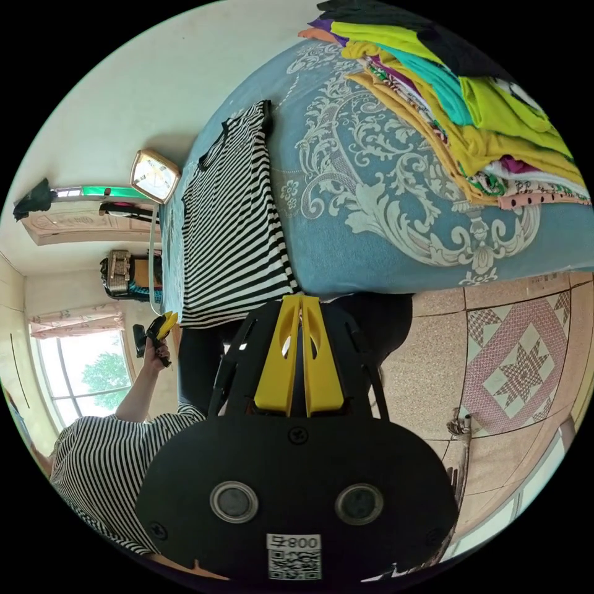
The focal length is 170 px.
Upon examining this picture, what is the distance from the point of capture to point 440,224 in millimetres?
167

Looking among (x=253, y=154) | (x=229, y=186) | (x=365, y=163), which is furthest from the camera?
(x=229, y=186)

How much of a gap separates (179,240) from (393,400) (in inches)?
65.09

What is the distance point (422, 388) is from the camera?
0.752 metres

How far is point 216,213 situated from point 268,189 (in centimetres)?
31.5

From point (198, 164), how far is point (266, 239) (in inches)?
31.46

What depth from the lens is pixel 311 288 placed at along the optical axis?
1.048 ft

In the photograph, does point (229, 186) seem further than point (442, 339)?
No

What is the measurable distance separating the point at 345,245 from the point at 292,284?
12.6 cm

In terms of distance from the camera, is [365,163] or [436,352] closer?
[365,163]

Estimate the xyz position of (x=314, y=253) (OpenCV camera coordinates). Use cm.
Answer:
(2.9, -8.0, 29.3)

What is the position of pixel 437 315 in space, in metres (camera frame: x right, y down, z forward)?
(0.702, 0.074, 0.701)

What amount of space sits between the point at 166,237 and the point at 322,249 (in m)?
1.509

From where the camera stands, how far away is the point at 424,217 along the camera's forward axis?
0.587 ft

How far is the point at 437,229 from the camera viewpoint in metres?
0.172

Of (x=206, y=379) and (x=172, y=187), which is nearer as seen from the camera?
(x=206, y=379)

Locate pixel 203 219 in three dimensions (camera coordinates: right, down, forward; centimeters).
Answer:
(-39.2, -33.4, 61.5)

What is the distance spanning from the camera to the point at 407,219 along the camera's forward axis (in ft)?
0.637

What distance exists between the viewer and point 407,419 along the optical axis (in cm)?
79.7

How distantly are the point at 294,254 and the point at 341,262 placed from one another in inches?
3.90

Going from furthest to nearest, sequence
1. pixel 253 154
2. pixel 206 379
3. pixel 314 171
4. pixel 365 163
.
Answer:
pixel 206 379 > pixel 253 154 > pixel 314 171 > pixel 365 163

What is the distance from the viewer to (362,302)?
0.300 meters

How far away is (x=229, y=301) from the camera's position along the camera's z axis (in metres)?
0.487
